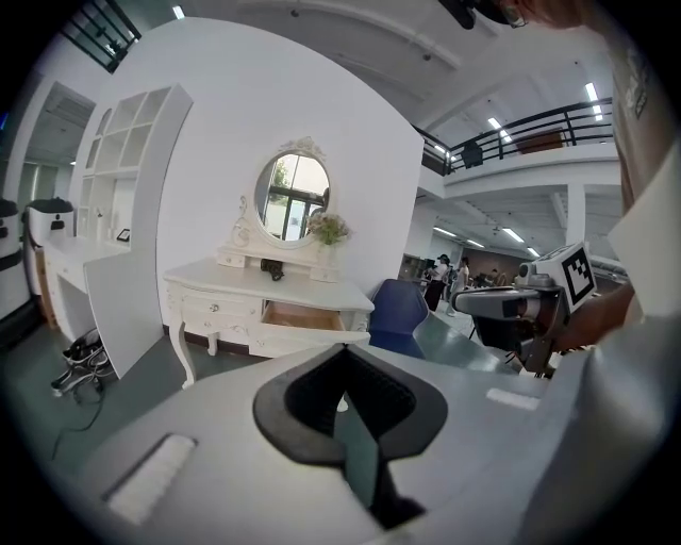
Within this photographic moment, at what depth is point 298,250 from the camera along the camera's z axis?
0.97 m

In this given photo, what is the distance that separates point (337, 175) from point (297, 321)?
89.4cm

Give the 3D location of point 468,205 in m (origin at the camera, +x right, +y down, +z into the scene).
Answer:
(3.030, -1.560, 3.183)

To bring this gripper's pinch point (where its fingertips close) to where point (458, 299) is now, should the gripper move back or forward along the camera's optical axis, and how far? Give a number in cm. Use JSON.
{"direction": "forward", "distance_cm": 6.7}

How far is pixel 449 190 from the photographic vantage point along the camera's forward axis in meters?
2.76

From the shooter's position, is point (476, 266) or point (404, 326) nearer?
point (404, 326)

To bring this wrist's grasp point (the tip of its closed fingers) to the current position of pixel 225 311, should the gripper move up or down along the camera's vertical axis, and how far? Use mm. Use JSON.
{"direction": "down", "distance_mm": 120}

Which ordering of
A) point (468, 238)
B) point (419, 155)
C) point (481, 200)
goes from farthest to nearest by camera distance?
point (468, 238) → point (481, 200) → point (419, 155)

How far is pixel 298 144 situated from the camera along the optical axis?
80.2cm

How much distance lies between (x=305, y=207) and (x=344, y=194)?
0.26 m

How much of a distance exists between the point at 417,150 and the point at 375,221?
74.4 centimetres

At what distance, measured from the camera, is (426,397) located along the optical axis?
4.4cm

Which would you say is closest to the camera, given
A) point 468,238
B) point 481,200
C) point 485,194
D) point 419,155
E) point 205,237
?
point 205,237

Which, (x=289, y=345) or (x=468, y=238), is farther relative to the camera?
(x=468, y=238)

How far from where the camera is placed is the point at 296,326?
0.66 meters

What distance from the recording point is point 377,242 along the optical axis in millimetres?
1138

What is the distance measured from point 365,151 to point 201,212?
3.767 feet

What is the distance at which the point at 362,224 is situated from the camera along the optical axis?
42.03 inches

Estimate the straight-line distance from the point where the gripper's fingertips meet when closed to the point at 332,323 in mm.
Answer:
662

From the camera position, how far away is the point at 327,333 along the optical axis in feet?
1.67

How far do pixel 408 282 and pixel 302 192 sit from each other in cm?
98.3

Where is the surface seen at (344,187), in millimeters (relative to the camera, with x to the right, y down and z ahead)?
(1, -531, 970)

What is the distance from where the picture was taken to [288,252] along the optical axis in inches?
37.90

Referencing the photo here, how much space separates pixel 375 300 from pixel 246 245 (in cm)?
92.4

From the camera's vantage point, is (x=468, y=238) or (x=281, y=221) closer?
(x=281, y=221)

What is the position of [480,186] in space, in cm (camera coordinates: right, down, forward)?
(232.6, -142.2, 206.9)

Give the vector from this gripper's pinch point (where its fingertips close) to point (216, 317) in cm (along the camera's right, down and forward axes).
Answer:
(-55.2, 15.1, 45.6)
